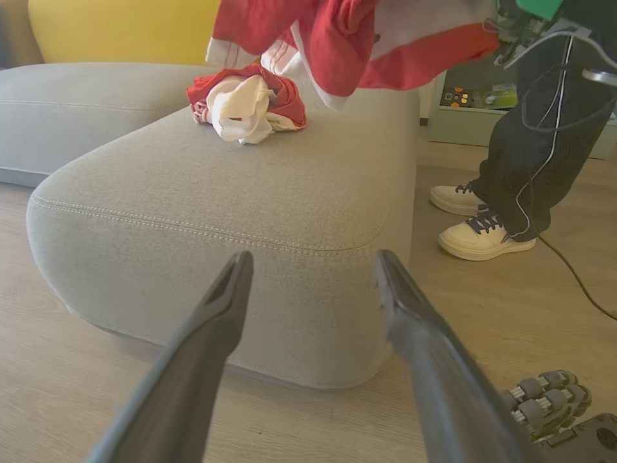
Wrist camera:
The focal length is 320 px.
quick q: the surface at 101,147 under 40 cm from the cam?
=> no
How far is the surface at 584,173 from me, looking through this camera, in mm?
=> ~1195 mm
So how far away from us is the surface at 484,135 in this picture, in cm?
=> ~138.6 cm
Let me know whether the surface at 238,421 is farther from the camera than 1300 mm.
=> no
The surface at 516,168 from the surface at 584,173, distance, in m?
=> ~0.815 m
